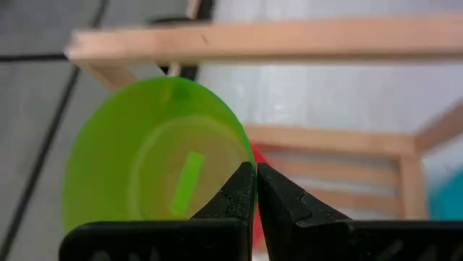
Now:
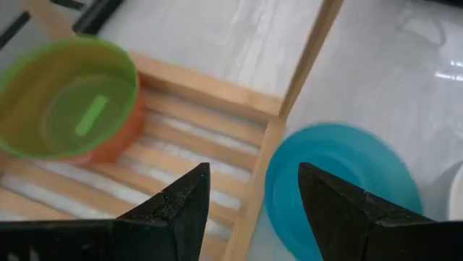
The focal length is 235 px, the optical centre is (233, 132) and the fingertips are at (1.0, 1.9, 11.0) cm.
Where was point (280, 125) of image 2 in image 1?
[417, 162]
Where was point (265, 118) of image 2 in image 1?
[397, 158]
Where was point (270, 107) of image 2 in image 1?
[401, 146]
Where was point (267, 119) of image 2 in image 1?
[400, 158]
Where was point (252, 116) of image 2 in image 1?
[381, 159]
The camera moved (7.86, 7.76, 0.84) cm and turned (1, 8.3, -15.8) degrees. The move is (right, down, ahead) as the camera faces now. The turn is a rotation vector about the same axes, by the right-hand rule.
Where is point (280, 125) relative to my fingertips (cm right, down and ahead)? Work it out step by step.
Same point in image 1: (417, 162)
Lens distortion: small
Without the rotation = (417, 162) rotated by (-1, -8.3, 15.8) degrees = (355, 204)
Shift in y = 204 − 125 = 79 px
Pixels from centre = 204 − 132 = 72 px
Depth = (focal length × move down − pixels from centre × move ahead) ÷ shift = (235 × 7.76 − 72 × 0.84) ÷ 79 = (1823.6 − 60.48) ÷ 79 = 1763.12 ÷ 79 = 22.3 cm
Right of the camera = (x − centre x) × depth ÷ focal length = (280 − 233) × 22.3 ÷ 235 = 4.5 cm
Down from the camera = (y − centre y) × depth ÷ focal length = (125 − 132) × 22.3 ÷ 235 = -0.7 cm
Offset = (right, down, depth) − fingertips = (4.5, -0.7, 22.3) − (1.0, 1.9, 11.0) = (3.5, -2.6, 11.3) cm
Between the fingers? no
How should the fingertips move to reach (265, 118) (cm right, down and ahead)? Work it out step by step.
Same point in image 1: (397, 158)
Lens distortion: small
Without the rotation = (397, 158) rotated by (-1, -8.3, 15.8) degrees = (339, 196)
Shift in y = 196 − 118 = 78 px
Pixels from centre = 196 − 132 = 64 px
Depth = (focal length × move down − pixels from centre × move ahead) ÷ shift = (235 × 7.76 − 64 × 0.84) ÷ 78 = (1823.6 − 53.76) ÷ 78 = 1769.84 ÷ 78 = 22.7 cm
Right of the camera = (x − centre x) × depth ÷ focal length = (265 − 233) × 22.7 ÷ 235 = 3.1 cm
Down from the camera = (y − centre y) × depth ÷ focal length = (118 − 132) × 22.7 ÷ 235 = -1.4 cm
Offset = (right, down, depth) − fingertips = (3.1, -1.4, 22.7) − (1.0, 1.9, 11.0) = (2.1, -3.3, 11.7) cm
Between the fingers? no
